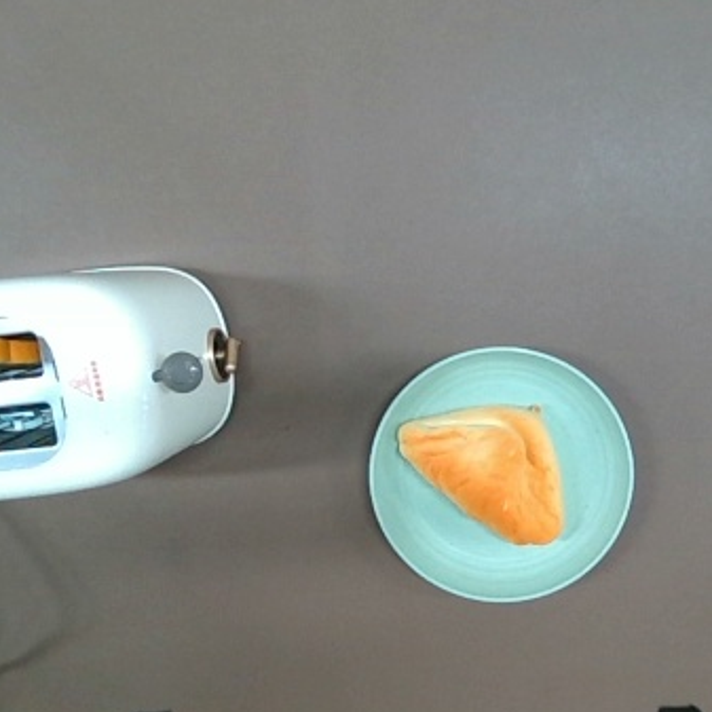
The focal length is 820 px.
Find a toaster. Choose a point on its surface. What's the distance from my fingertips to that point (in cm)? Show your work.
Where the fingertips would meet: pixel (425, 702), depth ~ 15.5 cm
Toaster: pixel (125, 387), depth ~ 47.1 cm
Forward = object depth - fingertip depth = 47.1 - 15.5 = 31.6 cm
Right of the fingertips ~ -19.4 cm
Down from the fingertips ~ -7.3 cm
Distance = sqrt(forward**2 + right**2 + down**2) = sqrt(31.6**2 + (-19.4)**2 + (-7.3)**2) = 37.8 cm
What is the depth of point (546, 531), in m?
0.625
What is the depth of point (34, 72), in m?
0.592
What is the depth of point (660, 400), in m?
0.628
